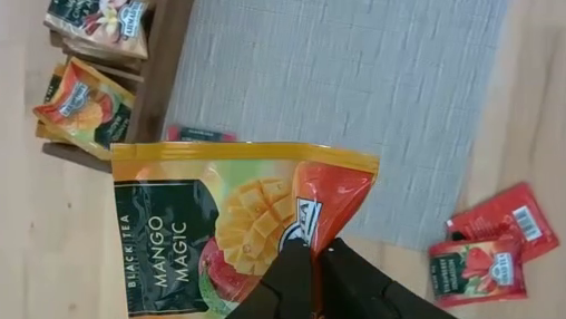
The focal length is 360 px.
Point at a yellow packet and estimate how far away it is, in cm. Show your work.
Pixel: (220, 199)
Endpoints: (121, 236), (338, 231)
Size in pixels = √((338 - 121)² + (236 - 231)²) = 217 px
True size ≈ 6.6 cm
Distance from the camera = focal length × true size / size in pixels = 360 × 6.6 / 217 = 10.9 cm
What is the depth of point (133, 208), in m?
0.11
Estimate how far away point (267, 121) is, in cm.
34.2
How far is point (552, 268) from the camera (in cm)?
31.9
